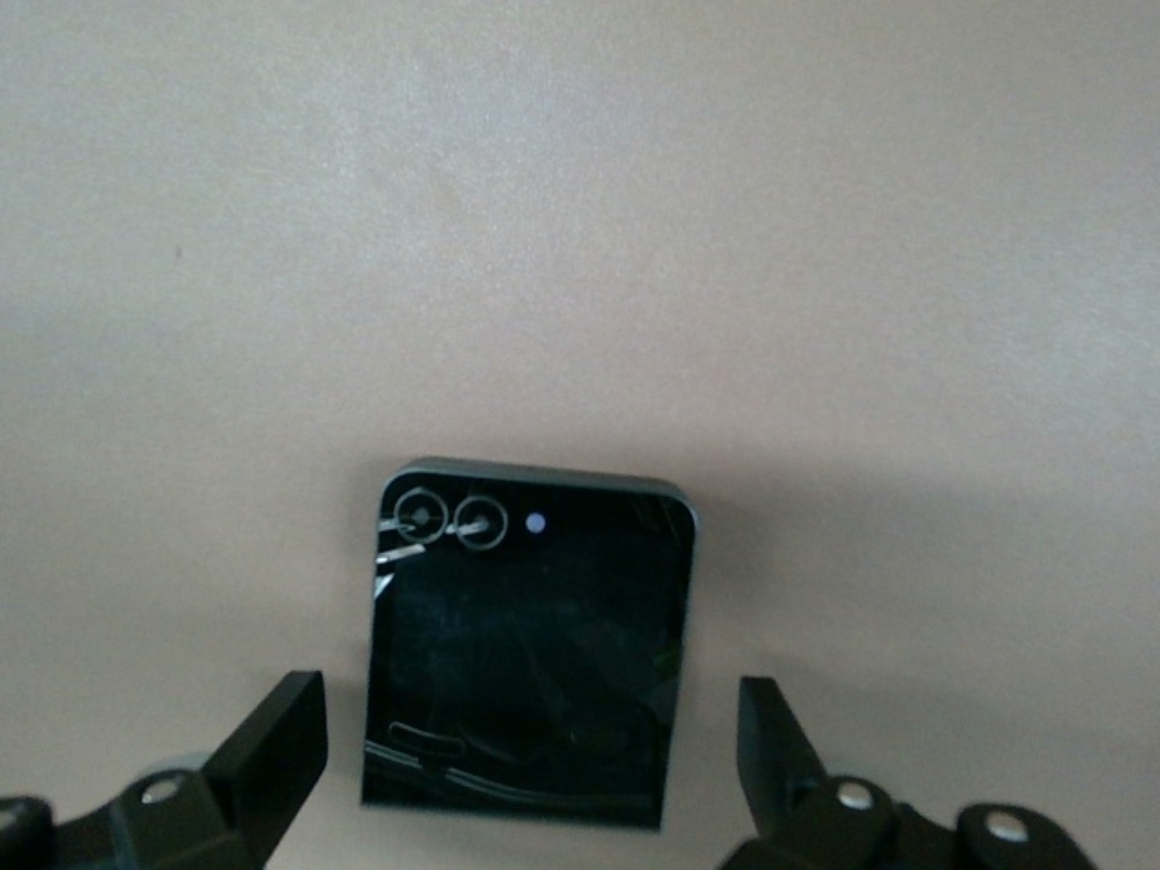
Say the depth of the small squarish black phone.
[A] 23cm [B] 10cm [C] 15cm [D] 7cm
C

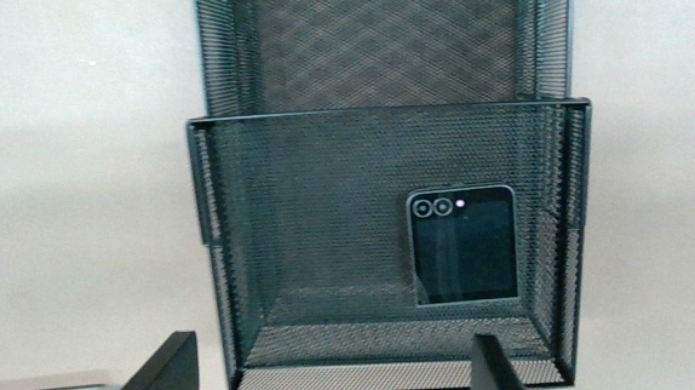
Say the depth of the small black phone.
[A] 12cm [B] 50cm [C] 31cm [D] 20cm
C

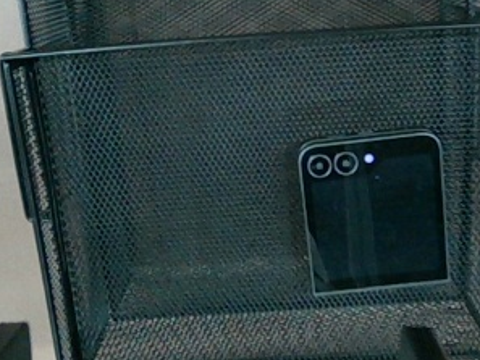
Say the depth of the small black phone.
[A] 32cm [B] 16cm
A

